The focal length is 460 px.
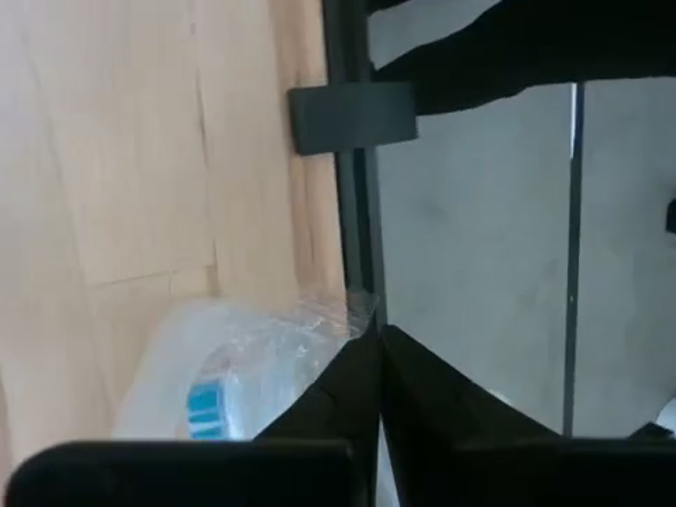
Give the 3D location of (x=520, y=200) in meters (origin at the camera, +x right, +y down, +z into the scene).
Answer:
(0.543, -0.157, 1.355)

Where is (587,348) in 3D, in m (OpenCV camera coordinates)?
(0.926, 0.352, 1.672)

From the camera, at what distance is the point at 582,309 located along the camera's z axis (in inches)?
63.49

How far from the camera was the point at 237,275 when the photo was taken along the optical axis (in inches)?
6.79

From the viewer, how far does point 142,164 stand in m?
0.151

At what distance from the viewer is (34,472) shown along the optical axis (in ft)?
0.115

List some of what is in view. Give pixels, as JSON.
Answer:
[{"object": "clear plastic bag", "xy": [344, 310]}]

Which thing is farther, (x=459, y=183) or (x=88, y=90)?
(x=459, y=183)

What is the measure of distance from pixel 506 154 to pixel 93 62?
130.3cm

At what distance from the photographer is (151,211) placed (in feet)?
0.504

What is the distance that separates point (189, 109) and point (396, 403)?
0.122 m

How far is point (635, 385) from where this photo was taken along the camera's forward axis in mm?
1905

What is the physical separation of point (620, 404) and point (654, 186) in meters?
0.903

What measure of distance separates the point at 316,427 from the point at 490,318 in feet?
4.597

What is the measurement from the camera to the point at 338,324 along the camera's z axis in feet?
0.650

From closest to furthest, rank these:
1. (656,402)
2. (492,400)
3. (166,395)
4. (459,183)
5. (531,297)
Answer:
(492,400)
(166,395)
(459,183)
(531,297)
(656,402)

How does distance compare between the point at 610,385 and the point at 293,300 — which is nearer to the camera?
the point at 293,300

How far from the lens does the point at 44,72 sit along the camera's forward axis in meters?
0.133
